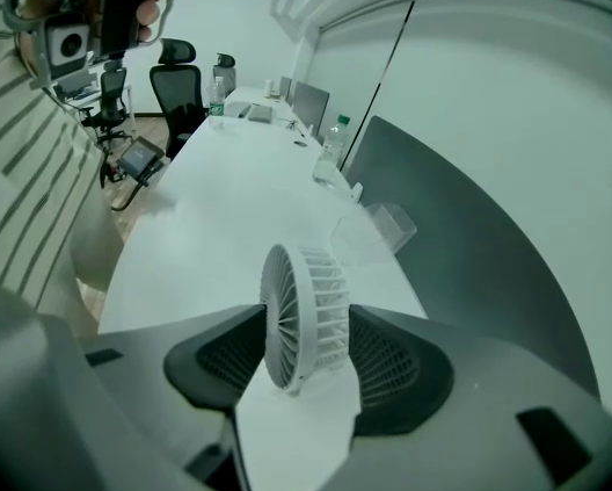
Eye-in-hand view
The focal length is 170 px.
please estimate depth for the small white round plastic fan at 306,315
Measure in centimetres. 11.9 cm.
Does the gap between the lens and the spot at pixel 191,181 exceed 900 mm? No.
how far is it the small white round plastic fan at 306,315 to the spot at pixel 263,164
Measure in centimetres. 54.8 cm.
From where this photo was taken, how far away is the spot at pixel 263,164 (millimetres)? 540 mm.
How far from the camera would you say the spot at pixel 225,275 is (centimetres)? 28.3 cm.
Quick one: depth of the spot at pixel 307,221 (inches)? 16.8 in.
